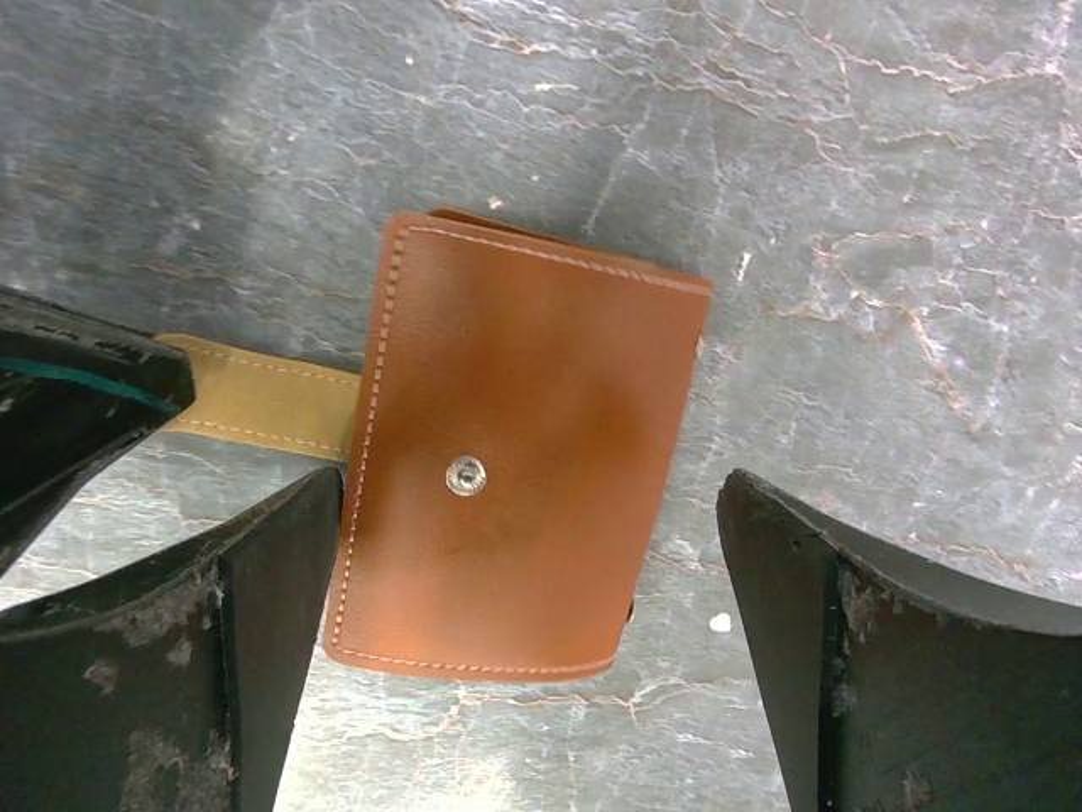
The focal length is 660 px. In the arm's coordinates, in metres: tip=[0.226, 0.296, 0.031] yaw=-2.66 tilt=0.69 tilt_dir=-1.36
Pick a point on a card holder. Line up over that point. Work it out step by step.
Card holder: at (531, 359)
Where the gripper would land: (528, 486)
Error right in the picture ≈ 0.001 m
Error up in the picture ≈ 0.029 m
Picture right, in the arm's axes = (cos(yaw), sin(yaw)) = (cos(-2.66), sin(-2.66)) = (-0.886, -0.463)
Picture up, in the arm's axes = (-sin(yaw), cos(yaw)) = (0.463, -0.886)
Move = error right × picture right + error up × picture up = 0.001 × (-0.886, -0.463) + 0.029 × (0.463, -0.886) = (0.013, -0.026) m
New position = tip + move = (0.226, 0.296) + (0.013, -0.026) = (0.239, 0.270) m
Distance to move = √(0.013² + (-0.026)²) = 0.029 m
Lined up before moving (within 0.02 m)? 0.029 ≥ 0.02, so no
